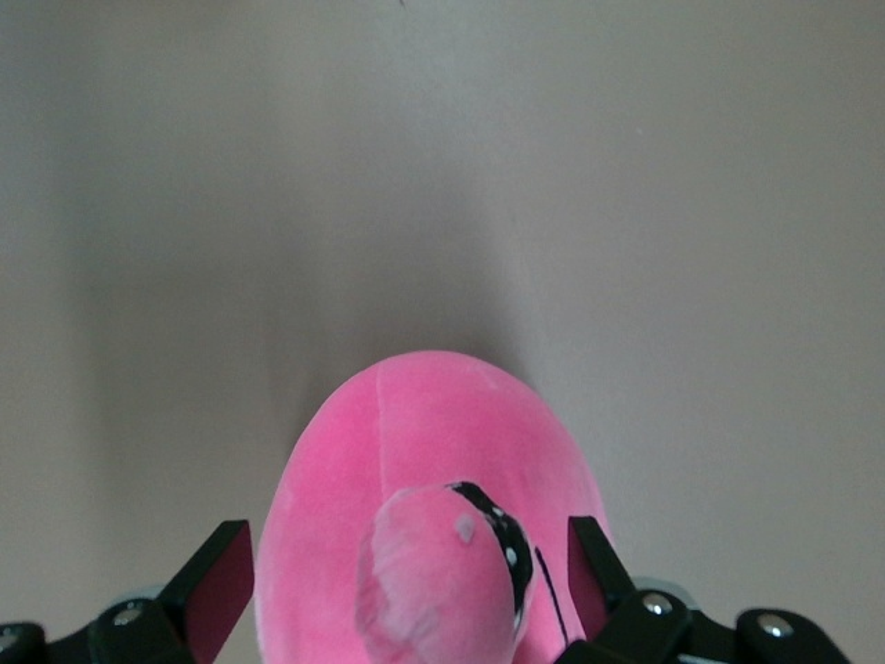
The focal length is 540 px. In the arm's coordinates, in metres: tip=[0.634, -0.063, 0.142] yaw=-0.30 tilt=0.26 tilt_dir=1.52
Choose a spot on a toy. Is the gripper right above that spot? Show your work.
Toy: at (385, 567)
Where the gripper would land: (416, 518)
Offset right in the image ≈ -0.009 m
Offset up in the image ≈ -0.014 m
Image right, in the arm's axes = (cos(yaw), sin(yaw)) = (cos(-0.30), sin(-0.30)) = (0.955, -0.296)
Image up, in the arm's axes = (-sin(yaw), cos(yaw)) = (0.296, 0.955)
Move = offset right · image right + offset up · image up = -0.009 · (0.955, -0.296) + (-0.014) · (0.296, 0.955) = (-0.013, -0.011) m
Target = tip + move = (0.634, -0.063) + (-0.013, -0.011) = (0.621, -0.074) m
Distance to move = √((-0.013)² + (-0.011)²) = 0.017 m
Lined up (within 0.02 m)? 0.017 < 0.02, so yes
